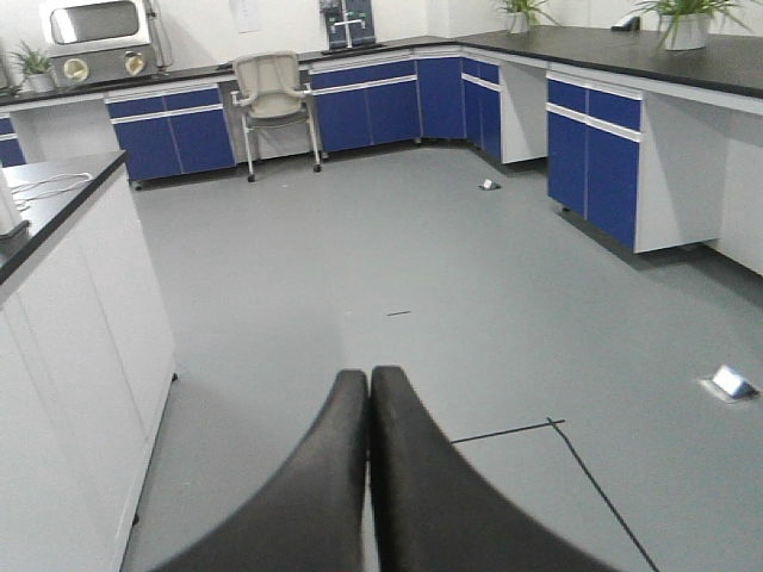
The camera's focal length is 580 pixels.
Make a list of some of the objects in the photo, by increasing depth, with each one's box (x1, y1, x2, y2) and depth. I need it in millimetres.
- white cable: [10, 173, 94, 211], 1250 mm
- blue cabinet: [547, 76, 641, 249], 2397 mm
- small white device: [610, 13, 641, 31], 3160 mm
- blue cabinet: [461, 58, 502, 161], 3718 mm
- beige chair: [231, 51, 322, 182], 4161 mm
- blue cabinet: [417, 57, 466, 138], 4223 mm
- blue cabinet: [106, 86, 235, 180], 4299 mm
- blue cabinet: [311, 60, 421, 151], 4392 mm

